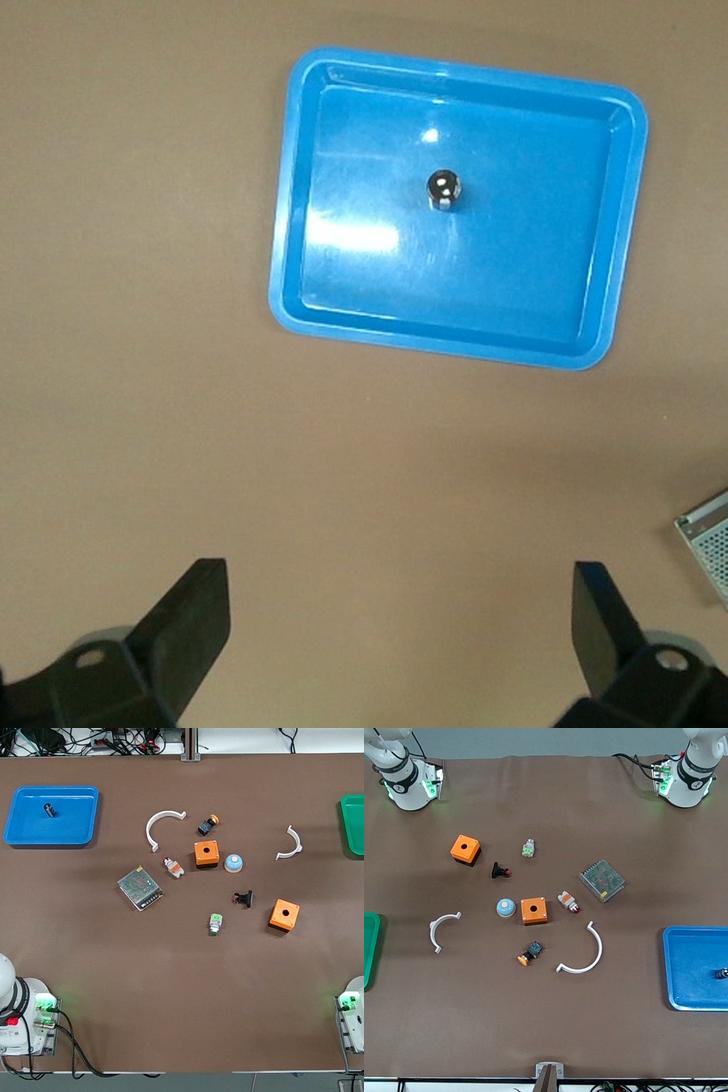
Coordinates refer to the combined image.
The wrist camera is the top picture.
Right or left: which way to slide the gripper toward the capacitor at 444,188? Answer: Right for the capacitor at 444,188.
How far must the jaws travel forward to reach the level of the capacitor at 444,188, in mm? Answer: 378 mm ahead.
